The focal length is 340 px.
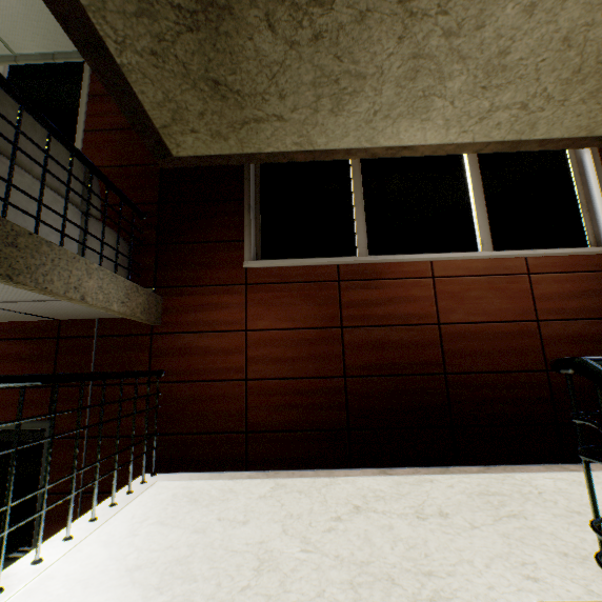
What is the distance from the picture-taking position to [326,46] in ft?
8.12

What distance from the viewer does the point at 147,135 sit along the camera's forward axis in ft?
10.9

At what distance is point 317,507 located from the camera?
2.42 m

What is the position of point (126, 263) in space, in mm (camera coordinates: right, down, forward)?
(-1852, -402, 3502)

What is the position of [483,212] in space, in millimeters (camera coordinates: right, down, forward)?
(2087, -1026, 3907)

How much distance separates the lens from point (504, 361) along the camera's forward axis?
3.48m

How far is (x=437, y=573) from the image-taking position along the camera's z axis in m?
1.66

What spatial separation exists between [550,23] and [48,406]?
541 cm

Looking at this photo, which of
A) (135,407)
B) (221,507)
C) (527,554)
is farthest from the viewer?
(135,407)

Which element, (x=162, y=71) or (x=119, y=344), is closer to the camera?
(x=162, y=71)

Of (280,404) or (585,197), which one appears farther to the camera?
(585,197)

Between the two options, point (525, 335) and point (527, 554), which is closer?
point (527, 554)

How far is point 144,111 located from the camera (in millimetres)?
2994

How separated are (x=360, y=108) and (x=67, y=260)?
108 inches

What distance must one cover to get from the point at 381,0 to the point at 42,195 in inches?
103

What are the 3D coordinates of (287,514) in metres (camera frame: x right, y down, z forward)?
(-0.09, 1.44, 2.33)

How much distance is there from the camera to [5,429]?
356cm

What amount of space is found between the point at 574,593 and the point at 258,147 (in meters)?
3.94

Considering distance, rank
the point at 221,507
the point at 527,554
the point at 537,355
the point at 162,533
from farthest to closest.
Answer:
1. the point at 537,355
2. the point at 221,507
3. the point at 162,533
4. the point at 527,554

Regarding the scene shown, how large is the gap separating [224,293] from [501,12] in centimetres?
318

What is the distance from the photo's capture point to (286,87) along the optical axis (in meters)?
2.83

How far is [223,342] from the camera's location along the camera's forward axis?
11.5 ft

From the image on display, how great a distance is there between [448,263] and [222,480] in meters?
3.11
